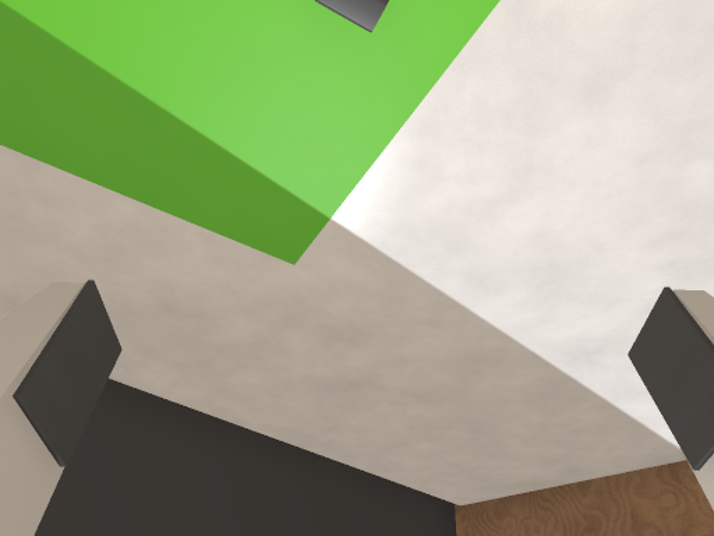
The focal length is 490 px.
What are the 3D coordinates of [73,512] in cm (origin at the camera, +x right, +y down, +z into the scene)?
(-28.3, 24.4, 49.1)

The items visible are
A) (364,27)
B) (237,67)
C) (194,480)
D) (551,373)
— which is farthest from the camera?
(194,480)

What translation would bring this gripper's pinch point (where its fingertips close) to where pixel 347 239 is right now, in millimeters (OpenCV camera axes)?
(-11, -30, 262)

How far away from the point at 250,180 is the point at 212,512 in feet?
1.463

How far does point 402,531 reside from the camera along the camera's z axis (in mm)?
756

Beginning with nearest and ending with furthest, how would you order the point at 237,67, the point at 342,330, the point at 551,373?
the point at 237,67, the point at 342,330, the point at 551,373

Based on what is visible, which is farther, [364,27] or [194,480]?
[194,480]

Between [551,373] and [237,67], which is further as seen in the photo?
[551,373]

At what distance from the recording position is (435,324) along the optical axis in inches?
16.78

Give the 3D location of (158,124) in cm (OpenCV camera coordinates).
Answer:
(-11.6, -8.3, 28.8)

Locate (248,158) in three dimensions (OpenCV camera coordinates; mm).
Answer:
(-66, -67, 302)

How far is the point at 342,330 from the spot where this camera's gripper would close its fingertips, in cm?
35.6

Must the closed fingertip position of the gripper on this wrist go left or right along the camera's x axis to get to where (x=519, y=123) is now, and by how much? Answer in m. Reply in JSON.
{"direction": "right", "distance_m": 0.085}

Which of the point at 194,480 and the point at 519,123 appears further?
the point at 194,480

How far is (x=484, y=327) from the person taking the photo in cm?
42.5

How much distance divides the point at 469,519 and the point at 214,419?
464 millimetres

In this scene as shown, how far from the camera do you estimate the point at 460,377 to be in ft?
1.625

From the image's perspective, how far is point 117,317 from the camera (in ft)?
1.483

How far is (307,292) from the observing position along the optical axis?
40.3 cm

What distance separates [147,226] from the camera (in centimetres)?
35.6

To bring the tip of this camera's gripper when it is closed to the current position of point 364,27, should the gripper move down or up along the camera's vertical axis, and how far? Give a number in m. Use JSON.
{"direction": "up", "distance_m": 0.119}

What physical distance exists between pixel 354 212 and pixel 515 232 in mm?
110

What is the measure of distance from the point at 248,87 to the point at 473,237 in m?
0.176

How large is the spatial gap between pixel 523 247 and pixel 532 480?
1.673ft

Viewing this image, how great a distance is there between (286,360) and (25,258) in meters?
0.240

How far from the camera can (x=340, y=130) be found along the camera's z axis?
28.2 cm

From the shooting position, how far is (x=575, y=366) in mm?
464
